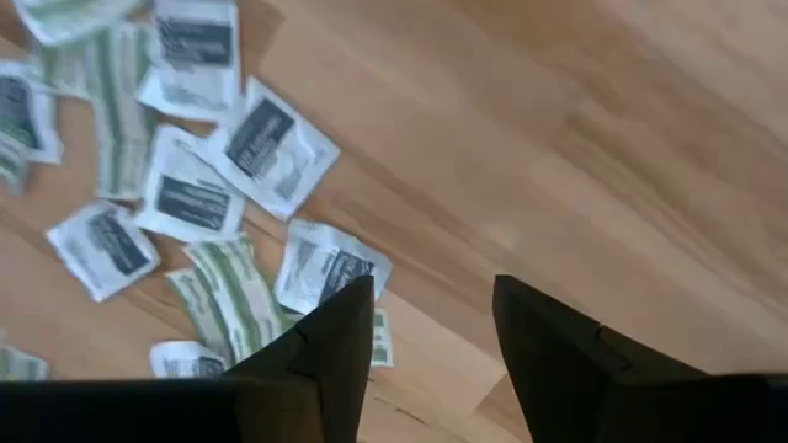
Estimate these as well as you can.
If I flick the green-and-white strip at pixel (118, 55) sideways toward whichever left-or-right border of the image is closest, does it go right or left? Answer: left
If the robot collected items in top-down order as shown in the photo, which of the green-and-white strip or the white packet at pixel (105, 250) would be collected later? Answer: the white packet
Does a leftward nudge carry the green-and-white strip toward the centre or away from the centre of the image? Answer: away from the centre
